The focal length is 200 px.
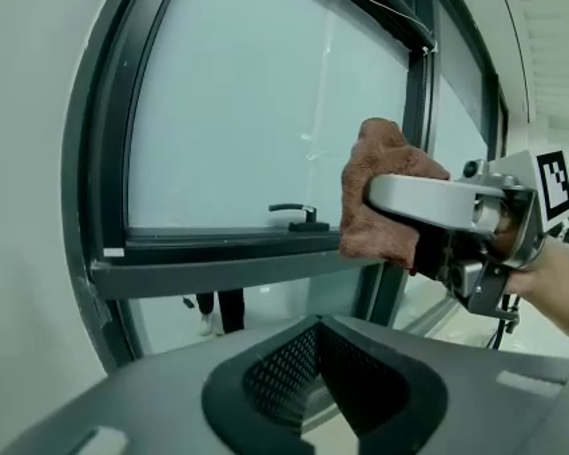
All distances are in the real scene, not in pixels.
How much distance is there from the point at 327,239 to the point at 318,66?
47.0 cm

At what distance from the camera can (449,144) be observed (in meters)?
0.849

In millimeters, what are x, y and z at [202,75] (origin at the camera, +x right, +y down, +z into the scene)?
(-181, -311, 353)

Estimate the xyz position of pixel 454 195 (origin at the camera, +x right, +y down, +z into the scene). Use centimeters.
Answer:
(11.7, -2.2, 10.8)

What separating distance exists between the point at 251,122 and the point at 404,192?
403mm

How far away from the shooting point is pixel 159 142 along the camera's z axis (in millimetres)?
360

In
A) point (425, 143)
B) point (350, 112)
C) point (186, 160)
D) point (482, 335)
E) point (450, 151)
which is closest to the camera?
point (186, 160)

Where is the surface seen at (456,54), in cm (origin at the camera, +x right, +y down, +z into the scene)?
(104.6, -113.2, 74.3)

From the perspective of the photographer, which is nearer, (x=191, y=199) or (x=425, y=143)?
(x=191, y=199)

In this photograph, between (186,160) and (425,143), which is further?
(425,143)

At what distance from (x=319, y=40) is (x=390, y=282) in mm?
904

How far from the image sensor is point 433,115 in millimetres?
576

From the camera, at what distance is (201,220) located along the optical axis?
430 millimetres

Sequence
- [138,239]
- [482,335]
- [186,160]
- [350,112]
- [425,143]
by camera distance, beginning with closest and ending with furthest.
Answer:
[138,239]
[186,160]
[350,112]
[425,143]
[482,335]

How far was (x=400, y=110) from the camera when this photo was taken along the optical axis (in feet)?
2.017

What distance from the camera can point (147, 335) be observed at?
0.464 meters

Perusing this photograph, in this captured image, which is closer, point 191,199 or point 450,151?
point 191,199

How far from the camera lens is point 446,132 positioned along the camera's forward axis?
80.9 centimetres

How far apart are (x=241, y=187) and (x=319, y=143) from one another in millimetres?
241

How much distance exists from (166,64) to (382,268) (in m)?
0.964

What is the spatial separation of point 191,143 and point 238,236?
21.4cm

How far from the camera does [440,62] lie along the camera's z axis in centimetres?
52.9

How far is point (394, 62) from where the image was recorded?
1.790 feet
